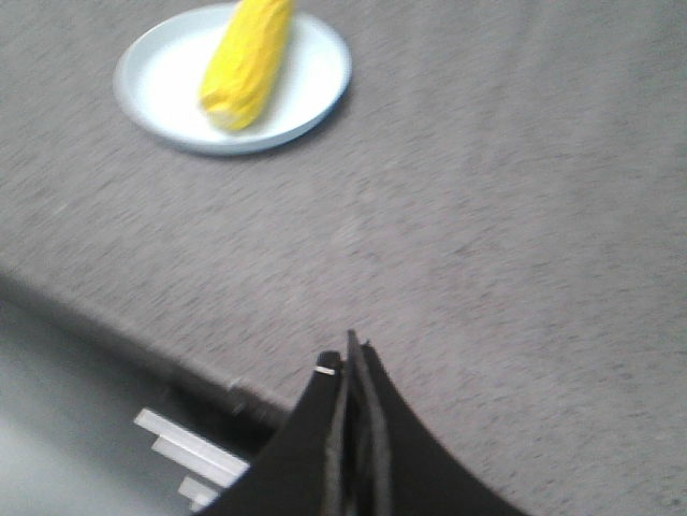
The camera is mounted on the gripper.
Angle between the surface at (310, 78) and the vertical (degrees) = 80
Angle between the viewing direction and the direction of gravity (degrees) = 36
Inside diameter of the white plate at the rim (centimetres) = 17.9
